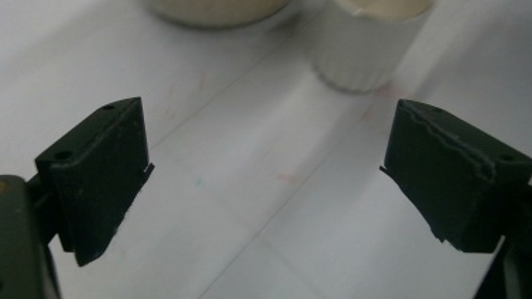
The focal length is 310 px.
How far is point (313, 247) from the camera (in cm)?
17.9
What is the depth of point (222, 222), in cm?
18.7
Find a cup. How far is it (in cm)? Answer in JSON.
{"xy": [367, 38], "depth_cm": 18.7}
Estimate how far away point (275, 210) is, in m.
0.190
